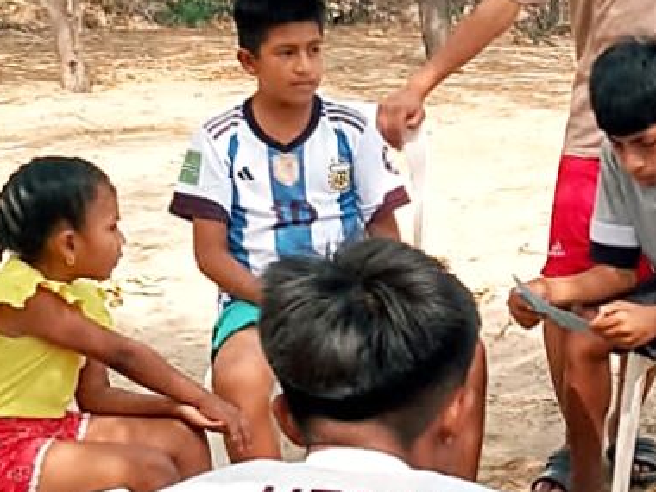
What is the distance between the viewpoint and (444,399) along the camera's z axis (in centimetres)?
166

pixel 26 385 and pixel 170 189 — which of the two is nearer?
pixel 26 385

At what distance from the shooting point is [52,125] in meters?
11.5

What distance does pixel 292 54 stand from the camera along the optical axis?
3.50 meters

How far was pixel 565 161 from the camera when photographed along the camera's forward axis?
3.83 m

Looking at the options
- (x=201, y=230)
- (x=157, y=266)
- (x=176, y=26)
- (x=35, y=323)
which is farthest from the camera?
(x=176, y=26)

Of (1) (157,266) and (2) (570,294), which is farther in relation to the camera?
(1) (157,266)

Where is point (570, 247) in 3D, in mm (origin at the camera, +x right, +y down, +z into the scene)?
(649, 4, 3830)

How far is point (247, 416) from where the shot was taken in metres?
3.30

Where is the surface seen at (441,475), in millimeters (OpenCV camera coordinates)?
(123, 251, 1569)

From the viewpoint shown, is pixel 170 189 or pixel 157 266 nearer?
pixel 157 266

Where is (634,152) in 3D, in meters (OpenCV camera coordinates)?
(0.68, -0.21, 3.16)

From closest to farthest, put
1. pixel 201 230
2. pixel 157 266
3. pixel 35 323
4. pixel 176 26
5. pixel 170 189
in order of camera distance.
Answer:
pixel 35 323, pixel 201 230, pixel 157 266, pixel 170 189, pixel 176 26

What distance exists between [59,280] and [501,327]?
2747mm

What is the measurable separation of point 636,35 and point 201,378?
209 centimetres

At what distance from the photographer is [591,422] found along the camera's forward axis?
3.52m

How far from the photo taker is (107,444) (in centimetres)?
296

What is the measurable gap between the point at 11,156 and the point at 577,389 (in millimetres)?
6942

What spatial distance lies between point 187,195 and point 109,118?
860cm

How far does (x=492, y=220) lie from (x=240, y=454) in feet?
14.7

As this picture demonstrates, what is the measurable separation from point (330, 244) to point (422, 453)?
1992 millimetres

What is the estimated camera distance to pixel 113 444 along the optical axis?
9.74ft

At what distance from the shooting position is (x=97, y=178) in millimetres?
3043
